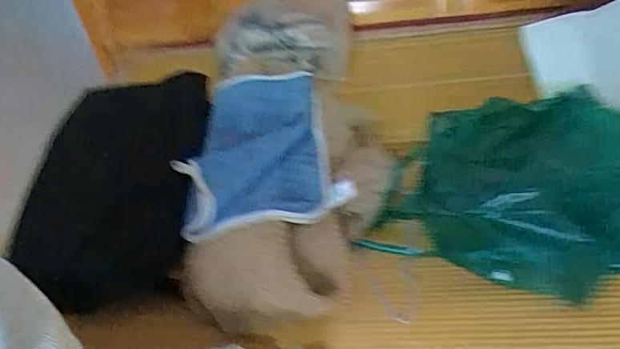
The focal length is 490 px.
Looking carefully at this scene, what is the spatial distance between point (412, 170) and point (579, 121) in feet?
0.835

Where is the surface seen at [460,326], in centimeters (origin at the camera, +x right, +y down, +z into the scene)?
(18.3, 18.6, 59.6)

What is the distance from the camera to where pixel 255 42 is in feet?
3.225

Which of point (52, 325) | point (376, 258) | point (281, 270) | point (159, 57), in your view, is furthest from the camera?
point (159, 57)

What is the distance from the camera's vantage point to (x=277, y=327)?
0.613 meters

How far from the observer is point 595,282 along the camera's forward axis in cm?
59.9

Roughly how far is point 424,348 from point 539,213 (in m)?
0.208

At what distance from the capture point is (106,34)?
125.6 centimetres

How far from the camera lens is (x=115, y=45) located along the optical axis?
1241 millimetres

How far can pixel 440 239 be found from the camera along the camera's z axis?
665 mm

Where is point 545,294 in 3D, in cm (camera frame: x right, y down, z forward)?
(29.1, 14.8, 60.3)

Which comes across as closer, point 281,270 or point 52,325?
point 52,325

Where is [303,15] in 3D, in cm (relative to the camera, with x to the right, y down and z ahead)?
(-1.3, -33.2, 102.3)

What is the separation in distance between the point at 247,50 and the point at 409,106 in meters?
0.351

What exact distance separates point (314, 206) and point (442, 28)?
713 mm

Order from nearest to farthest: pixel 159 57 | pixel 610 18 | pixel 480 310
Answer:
1. pixel 480 310
2. pixel 610 18
3. pixel 159 57

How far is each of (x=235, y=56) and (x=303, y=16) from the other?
16.6 cm

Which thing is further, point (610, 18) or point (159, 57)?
point (159, 57)

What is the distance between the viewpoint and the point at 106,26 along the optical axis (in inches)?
49.18

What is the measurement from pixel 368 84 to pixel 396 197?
1.271 feet

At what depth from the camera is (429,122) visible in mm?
725

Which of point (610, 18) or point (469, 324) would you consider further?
point (610, 18)

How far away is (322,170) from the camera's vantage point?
0.663m
